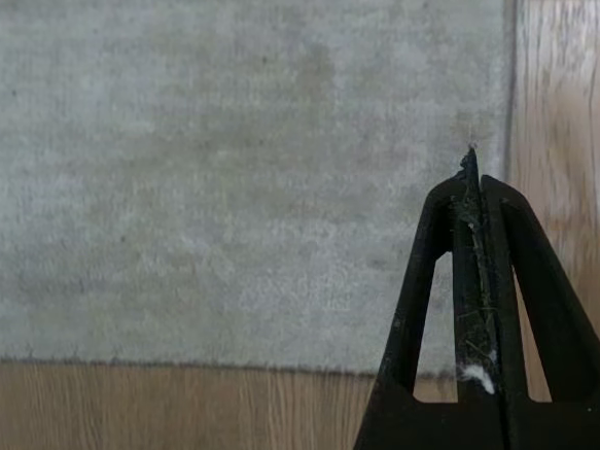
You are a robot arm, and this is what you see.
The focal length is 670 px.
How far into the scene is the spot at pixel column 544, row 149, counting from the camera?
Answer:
It's 56.9 centimeters away.
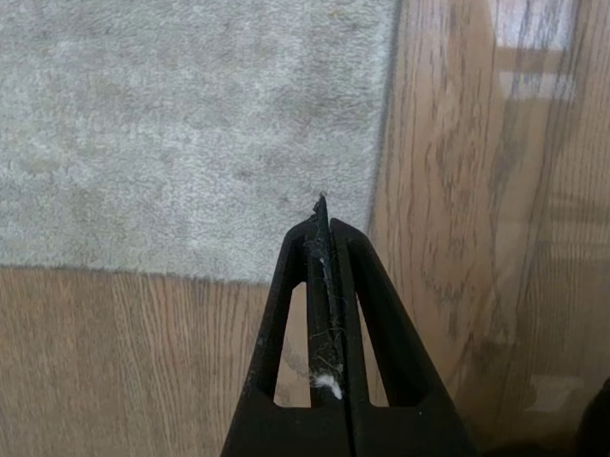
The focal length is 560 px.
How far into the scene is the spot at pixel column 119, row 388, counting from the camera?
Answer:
It's 54.6 centimeters away.
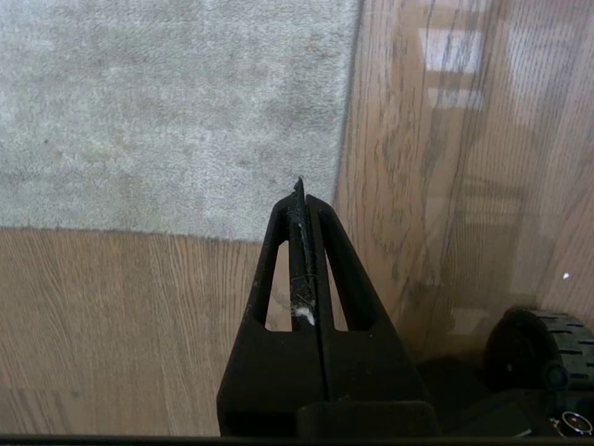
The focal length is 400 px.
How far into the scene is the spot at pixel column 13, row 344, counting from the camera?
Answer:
It's 56.3 centimeters away.
